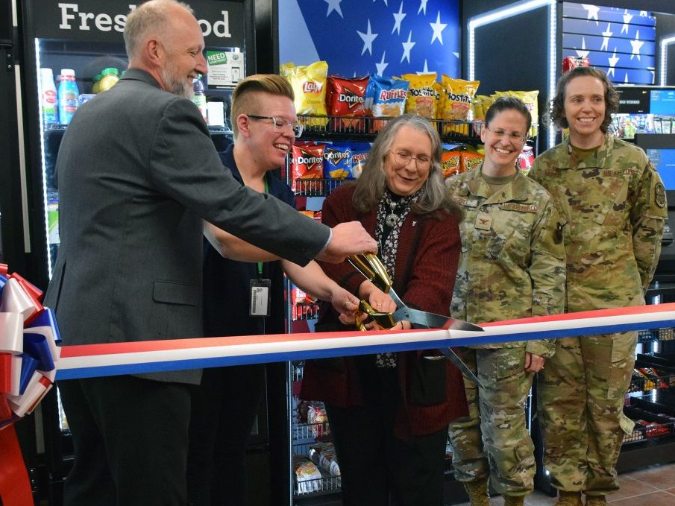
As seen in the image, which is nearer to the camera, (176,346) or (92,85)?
(176,346)

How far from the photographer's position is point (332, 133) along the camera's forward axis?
11.5 feet

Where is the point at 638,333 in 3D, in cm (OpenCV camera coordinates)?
(154, 41, 399)

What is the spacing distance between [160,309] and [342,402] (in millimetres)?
879

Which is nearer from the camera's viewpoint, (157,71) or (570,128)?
(157,71)

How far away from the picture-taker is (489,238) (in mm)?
3066

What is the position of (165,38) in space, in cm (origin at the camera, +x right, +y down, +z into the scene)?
(-46, -57, 210)

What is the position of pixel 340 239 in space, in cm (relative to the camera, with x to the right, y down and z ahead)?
(1, -3, 200)

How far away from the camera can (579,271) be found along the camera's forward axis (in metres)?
3.29

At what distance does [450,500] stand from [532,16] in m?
2.40

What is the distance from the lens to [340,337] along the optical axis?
1923 millimetres

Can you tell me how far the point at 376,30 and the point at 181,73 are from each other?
90.5 inches

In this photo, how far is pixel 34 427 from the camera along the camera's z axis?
9.80 ft

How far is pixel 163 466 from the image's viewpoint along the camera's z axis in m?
1.97

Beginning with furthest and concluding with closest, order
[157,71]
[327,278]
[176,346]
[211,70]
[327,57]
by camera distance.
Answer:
[327,57]
[211,70]
[327,278]
[157,71]
[176,346]

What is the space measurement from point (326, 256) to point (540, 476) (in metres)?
2.40

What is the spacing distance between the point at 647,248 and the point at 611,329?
1.31m

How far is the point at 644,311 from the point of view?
233 cm

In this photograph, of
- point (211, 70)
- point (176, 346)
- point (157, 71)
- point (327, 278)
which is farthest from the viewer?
point (211, 70)

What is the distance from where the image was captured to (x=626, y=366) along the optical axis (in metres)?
3.27

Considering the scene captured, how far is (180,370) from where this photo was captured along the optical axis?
6.39 ft

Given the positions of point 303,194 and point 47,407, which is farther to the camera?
point 303,194

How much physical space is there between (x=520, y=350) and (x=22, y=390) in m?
2.11
